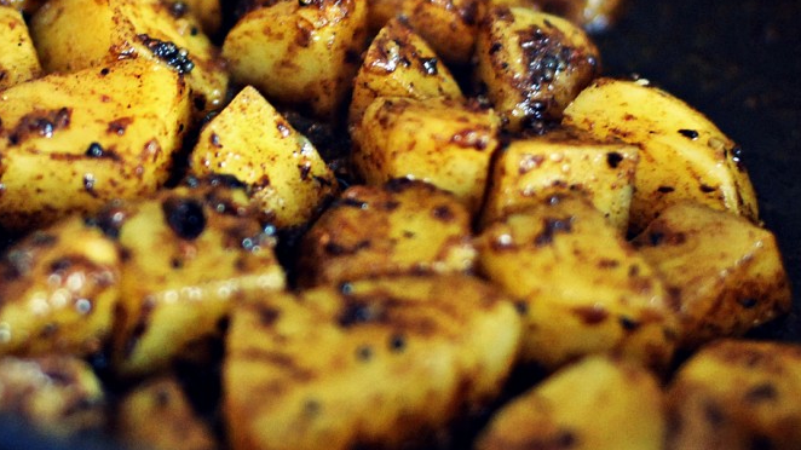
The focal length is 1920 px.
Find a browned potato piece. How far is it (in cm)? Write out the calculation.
Location: (359, 373)
Endpoints: (226, 416), (519, 321)
Size in the image = sqrt((519 - 226)^2 + (416 - 321)^2) = 308 px
Actual size: about 3.9 cm
Depth = focal length * actual size / size in the image = 1920 * 3.9 / 308 = 24.3 cm
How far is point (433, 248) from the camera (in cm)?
26.6
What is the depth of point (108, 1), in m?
0.303
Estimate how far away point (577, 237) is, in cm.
27.0
